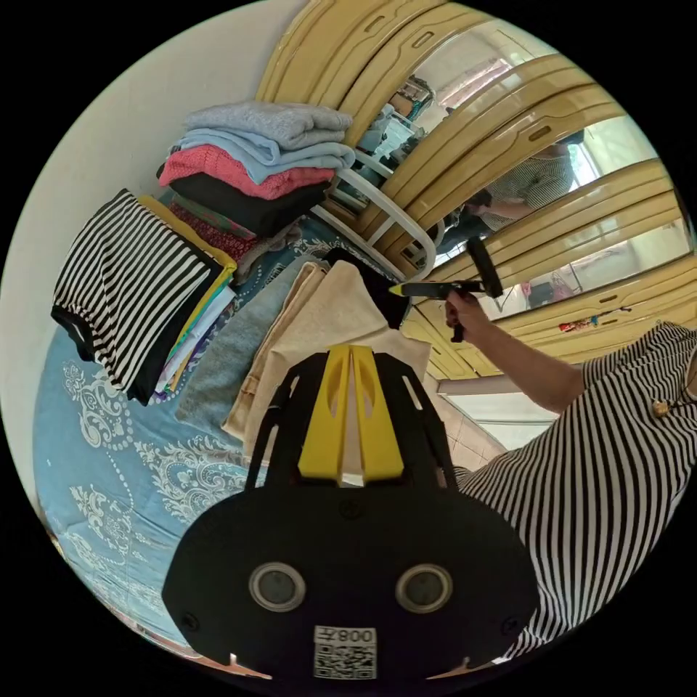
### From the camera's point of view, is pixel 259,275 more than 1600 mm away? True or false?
false

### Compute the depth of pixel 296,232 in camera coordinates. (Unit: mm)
about 848 mm

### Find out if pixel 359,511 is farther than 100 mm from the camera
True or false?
false

